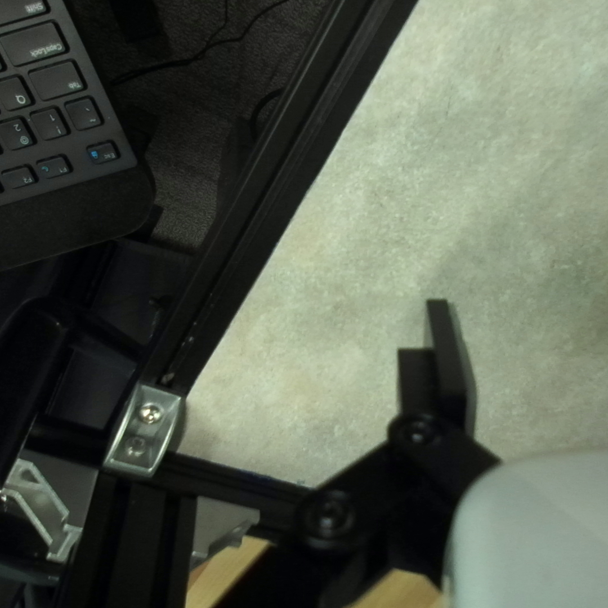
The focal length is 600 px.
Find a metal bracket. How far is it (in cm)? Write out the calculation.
Position in the image: (142, 436)
Edges: (128, 474), (160, 388)
Apparent size = sqrt((160 - 128)^2 + (474 - 388)^2) = 92 px
Physical size: about 3.4 cm
Distance from the camera = focal length * physical size / apparent size = 600 * 3.4 / 92 = 22.2 cm
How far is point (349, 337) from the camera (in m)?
0.24
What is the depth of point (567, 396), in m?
0.28
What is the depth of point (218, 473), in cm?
26.0
